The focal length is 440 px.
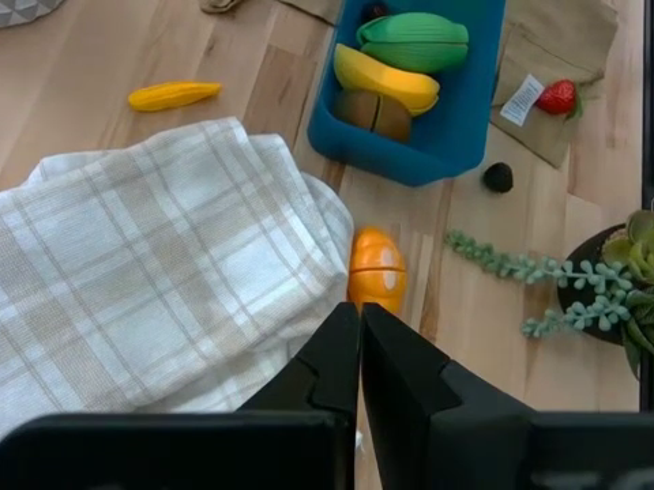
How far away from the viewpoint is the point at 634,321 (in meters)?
0.32

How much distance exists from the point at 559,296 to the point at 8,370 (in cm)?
39.8

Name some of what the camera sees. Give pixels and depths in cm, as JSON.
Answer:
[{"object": "yellow banana", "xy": [384, 78], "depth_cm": 34.4}]

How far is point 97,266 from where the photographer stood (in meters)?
0.26

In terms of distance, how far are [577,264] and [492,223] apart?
0.07 m

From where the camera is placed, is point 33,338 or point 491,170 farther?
point 491,170

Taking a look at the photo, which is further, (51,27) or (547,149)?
(547,149)

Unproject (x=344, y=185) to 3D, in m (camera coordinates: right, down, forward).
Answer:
(0.014, -0.047, 0.352)

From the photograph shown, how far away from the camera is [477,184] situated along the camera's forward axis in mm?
392

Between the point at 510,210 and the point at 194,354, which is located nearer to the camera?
the point at 194,354

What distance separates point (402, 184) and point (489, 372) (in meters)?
0.17

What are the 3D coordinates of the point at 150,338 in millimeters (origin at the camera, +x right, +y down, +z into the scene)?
(-107, 57, 266)

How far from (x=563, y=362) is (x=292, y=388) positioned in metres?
0.39

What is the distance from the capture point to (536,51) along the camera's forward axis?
445 millimetres

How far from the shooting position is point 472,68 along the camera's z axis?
0.36m

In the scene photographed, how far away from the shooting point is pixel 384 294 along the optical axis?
30.8cm

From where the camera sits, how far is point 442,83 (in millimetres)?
386

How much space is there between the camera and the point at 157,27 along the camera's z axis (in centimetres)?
33.4
